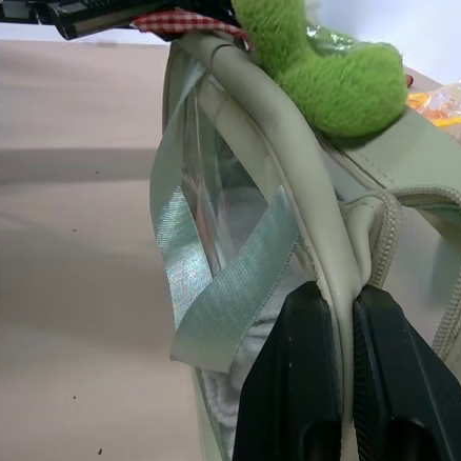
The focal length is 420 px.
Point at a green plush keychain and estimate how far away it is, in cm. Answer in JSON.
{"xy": [351, 94], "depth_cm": 14.7}
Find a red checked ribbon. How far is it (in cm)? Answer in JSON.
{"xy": [167, 21], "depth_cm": 17.2}
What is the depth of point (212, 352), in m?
0.139
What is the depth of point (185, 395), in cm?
22.1
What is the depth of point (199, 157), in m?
0.211
